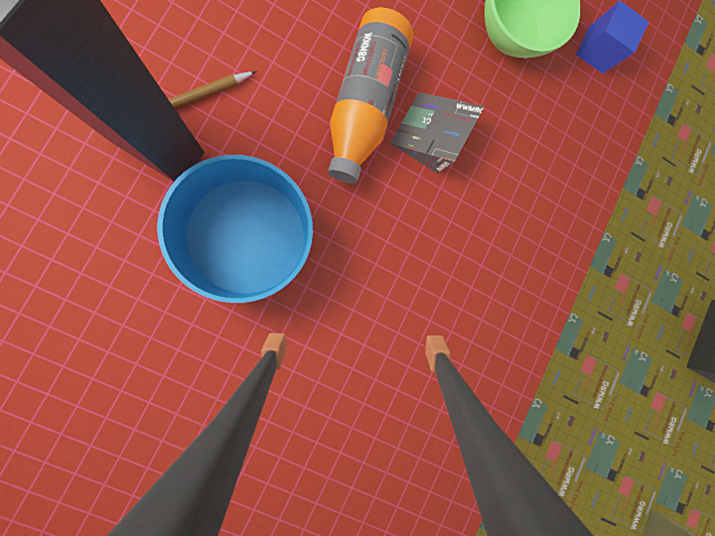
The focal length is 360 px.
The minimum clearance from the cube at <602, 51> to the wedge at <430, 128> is 6.8 inches.
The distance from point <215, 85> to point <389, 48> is 6.7 inches.
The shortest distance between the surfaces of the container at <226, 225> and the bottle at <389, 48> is 1.6 inches.
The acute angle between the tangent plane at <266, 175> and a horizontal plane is 88 degrees.
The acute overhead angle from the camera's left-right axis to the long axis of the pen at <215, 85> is 27 degrees.
